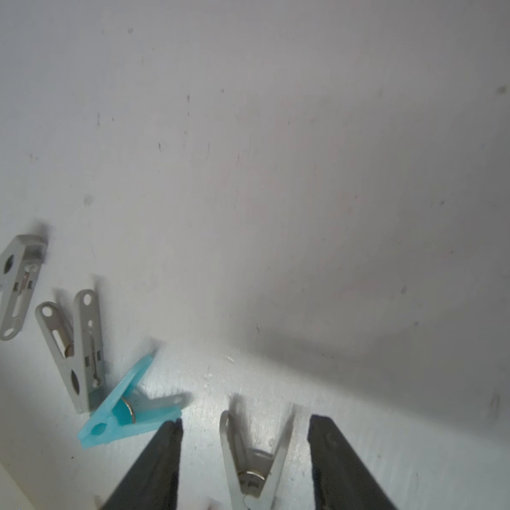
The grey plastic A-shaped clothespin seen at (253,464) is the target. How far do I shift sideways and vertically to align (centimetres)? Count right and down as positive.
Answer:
+1.0, +4.5
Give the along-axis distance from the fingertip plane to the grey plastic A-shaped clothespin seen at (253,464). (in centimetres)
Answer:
1.6
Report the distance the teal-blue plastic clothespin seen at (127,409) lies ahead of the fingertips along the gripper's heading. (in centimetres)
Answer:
3.5
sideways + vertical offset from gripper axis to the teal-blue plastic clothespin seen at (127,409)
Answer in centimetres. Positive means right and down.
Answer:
-5.1, +3.7
